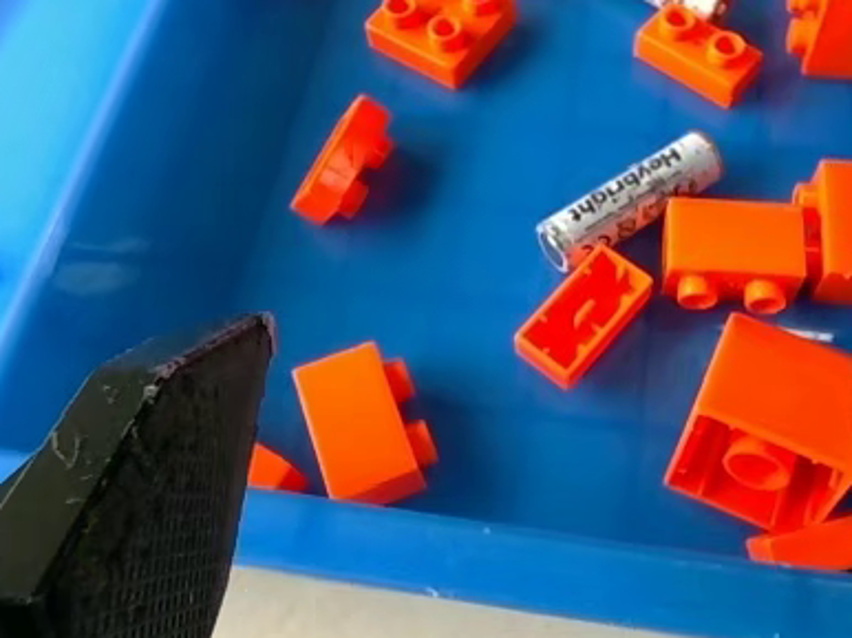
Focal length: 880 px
A grasp on the white battery at (630, 201) requires a jaw opening of about 13 mm.
Lengthwise, the white battery at (630, 201) comes in at around 46 mm.
The depth of the white battery at (630, 201) is 199 mm.
